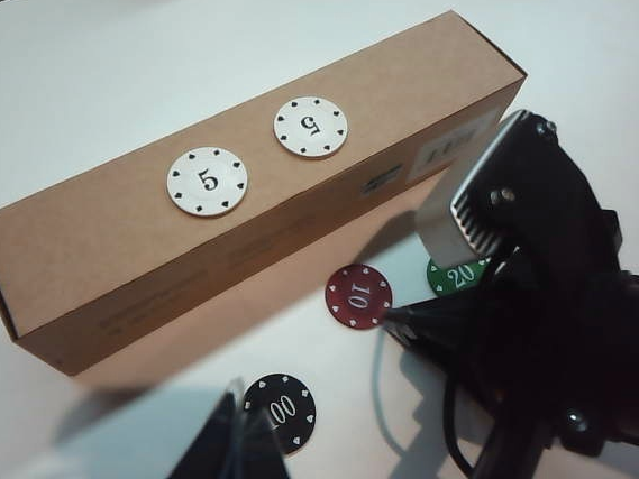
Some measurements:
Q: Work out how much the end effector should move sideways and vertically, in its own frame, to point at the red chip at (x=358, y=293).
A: Right: 48 millimeters and down: 105 millimeters
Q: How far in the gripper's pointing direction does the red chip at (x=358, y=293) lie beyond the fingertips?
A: 170 millimeters
